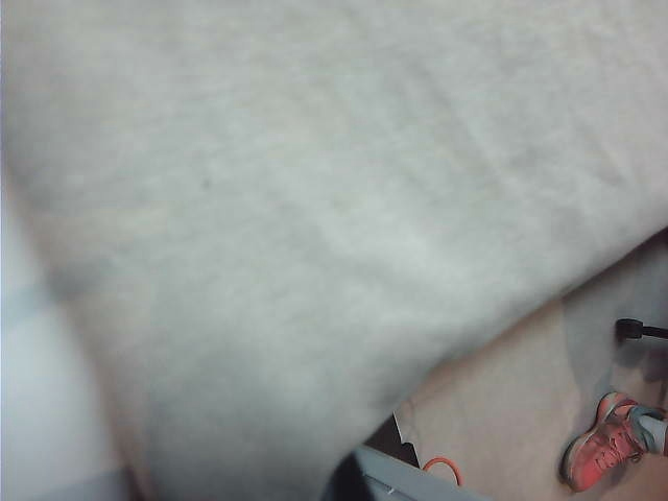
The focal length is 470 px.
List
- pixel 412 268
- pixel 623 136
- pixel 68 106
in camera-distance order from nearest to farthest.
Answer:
pixel 68 106, pixel 412 268, pixel 623 136

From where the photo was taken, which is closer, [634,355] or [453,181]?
[453,181]

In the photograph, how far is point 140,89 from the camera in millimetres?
67

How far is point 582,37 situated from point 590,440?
1272 mm

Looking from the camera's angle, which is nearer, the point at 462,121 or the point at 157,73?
the point at 157,73

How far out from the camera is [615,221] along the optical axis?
0.117 metres

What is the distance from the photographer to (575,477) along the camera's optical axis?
113.6cm

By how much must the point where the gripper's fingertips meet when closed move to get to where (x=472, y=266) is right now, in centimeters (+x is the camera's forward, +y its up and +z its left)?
(0.1, 3.5, -3.5)

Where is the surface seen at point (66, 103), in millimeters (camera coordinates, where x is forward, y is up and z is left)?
(63, 20, 37)

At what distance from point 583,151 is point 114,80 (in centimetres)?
10.1

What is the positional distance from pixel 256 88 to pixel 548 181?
2.70 inches

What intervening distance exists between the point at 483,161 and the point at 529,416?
1.138 meters

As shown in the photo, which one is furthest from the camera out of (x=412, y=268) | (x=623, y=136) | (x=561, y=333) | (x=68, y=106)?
(x=561, y=333)

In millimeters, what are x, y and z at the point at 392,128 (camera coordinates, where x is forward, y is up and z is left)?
(88, 23, -9)

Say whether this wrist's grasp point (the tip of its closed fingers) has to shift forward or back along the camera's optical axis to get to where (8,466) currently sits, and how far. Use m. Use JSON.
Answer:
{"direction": "back", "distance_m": 0.035}

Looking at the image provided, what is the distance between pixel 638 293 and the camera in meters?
1.276

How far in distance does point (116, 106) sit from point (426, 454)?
3.255 ft

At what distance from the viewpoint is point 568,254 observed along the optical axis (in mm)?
107

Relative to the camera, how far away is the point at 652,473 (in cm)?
134.9

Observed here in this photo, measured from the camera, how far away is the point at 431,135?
0.302ft

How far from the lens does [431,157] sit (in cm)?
9.2

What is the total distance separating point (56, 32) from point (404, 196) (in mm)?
59

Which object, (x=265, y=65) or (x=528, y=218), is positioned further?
(x=528, y=218)

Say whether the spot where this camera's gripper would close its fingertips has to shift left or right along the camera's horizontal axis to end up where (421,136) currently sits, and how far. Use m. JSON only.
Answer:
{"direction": "right", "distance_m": 0.024}

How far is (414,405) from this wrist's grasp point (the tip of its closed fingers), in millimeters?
888

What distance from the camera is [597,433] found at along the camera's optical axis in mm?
1152

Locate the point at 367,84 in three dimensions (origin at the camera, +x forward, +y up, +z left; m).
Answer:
(0.085, 0.030, -0.004)
